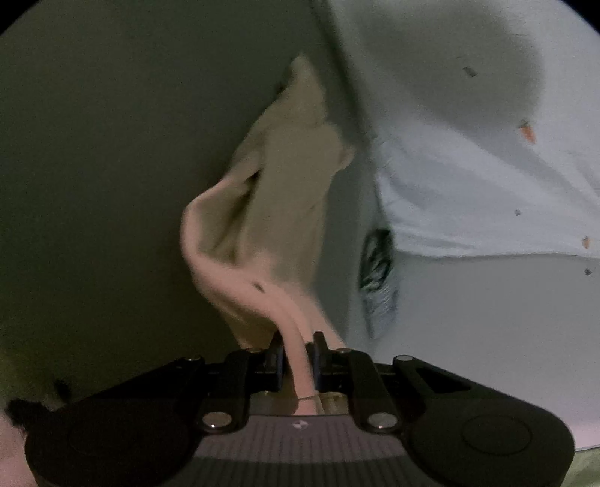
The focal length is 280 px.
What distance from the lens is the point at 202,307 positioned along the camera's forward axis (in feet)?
0.712

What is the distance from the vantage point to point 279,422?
0.061m

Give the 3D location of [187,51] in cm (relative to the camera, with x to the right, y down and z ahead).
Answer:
(-8.8, -17.5, 16.4)

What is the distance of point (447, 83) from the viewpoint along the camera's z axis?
1.316 ft

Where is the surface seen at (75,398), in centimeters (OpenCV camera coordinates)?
(-13.3, 7.9, 11.6)

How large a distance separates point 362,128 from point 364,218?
22.9 centimetres

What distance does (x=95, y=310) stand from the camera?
13.4 cm

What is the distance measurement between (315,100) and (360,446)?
0.396 metres

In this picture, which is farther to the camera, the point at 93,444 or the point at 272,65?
the point at 272,65

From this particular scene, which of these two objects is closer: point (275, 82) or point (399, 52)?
point (275, 82)

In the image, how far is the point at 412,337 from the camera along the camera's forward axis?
0.872m

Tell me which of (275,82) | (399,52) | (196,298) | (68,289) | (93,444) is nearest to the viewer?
(93,444)

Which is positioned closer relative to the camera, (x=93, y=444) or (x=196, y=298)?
(x=93, y=444)

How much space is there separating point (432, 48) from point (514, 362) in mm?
944

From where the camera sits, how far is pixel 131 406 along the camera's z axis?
0.060m

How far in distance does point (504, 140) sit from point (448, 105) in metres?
0.152

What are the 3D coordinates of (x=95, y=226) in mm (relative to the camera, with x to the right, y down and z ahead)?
(-117, -24, 132)

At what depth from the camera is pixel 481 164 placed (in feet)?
1.714

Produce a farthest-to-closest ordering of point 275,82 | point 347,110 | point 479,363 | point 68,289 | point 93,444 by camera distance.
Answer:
point 479,363 → point 347,110 → point 275,82 → point 68,289 → point 93,444

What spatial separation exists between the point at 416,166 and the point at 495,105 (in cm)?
26.5

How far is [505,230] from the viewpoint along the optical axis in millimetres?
655

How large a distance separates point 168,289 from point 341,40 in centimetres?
56.1

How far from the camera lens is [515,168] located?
47.9cm
